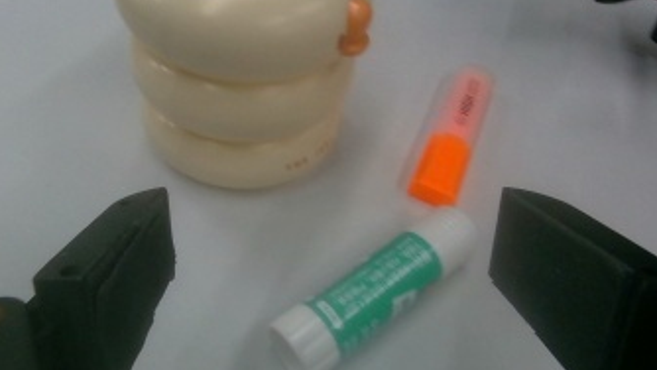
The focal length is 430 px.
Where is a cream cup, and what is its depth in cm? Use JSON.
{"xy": [237, 58], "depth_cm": 14.4}
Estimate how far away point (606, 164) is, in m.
0.26
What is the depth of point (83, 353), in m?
0.07
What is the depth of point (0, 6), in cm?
28.2
